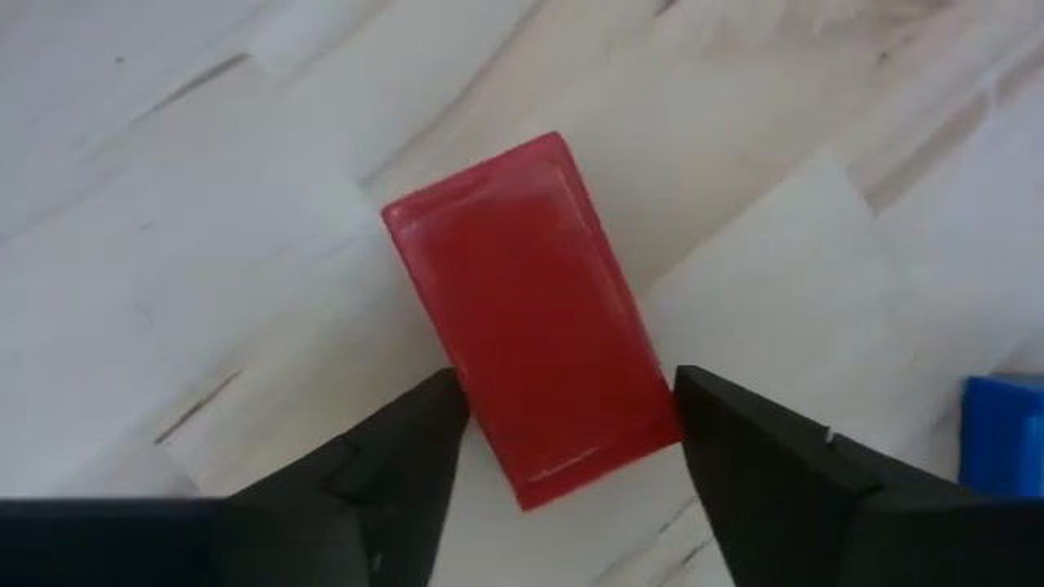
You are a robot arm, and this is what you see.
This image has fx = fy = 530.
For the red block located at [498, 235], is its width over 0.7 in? yes
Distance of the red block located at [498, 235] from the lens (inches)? 3.6
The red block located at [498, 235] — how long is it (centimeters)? 6.0
